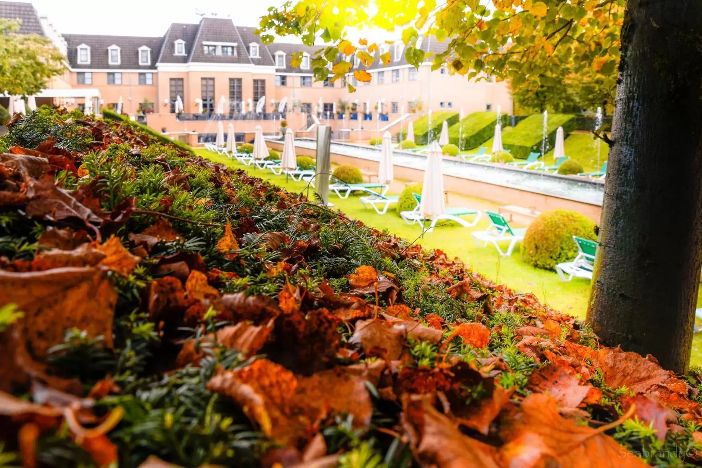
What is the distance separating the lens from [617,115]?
9.72 ft

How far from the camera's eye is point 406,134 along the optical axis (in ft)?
135

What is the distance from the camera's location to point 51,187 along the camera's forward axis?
1.28m

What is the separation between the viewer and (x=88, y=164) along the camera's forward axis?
167cm

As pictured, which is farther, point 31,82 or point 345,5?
point 31,82

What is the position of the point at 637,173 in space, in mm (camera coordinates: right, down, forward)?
(1543, -327, 2852)

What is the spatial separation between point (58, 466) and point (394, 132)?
4630 centimetres

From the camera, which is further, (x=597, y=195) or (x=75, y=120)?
(x=597, y=195)

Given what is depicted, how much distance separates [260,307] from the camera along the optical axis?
1073 millimetres

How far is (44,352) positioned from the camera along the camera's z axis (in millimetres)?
763

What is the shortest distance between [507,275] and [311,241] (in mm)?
7482

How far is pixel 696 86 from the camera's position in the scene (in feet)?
8.78

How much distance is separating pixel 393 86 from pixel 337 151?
26.0m

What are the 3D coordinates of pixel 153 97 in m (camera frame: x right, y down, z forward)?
(-19.66, -13.56, 52.69)

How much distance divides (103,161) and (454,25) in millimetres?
2936

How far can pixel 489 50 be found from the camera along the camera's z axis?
4.71 meters

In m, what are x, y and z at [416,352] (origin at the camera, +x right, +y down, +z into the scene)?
(0.14, 0.25, 1.13)

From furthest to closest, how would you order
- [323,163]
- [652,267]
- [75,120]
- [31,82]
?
[31,82]
[323,163]
[75,120]
[652,267]

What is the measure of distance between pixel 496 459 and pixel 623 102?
8.79ft

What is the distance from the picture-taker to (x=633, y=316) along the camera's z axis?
9.72ft

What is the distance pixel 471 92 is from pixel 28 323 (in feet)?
170

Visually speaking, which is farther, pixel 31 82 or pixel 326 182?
pixel 31 82

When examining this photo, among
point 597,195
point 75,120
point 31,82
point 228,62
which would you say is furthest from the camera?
point 228,62
